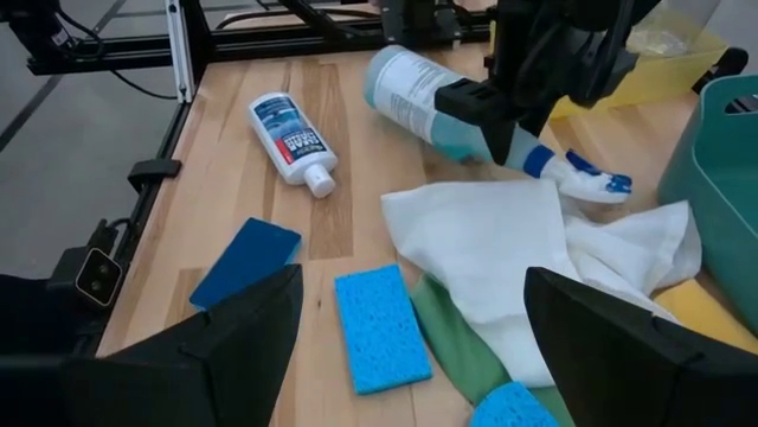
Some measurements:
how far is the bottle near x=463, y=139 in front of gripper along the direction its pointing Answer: 0.312 metres.
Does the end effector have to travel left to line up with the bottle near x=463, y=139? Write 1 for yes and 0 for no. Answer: 0
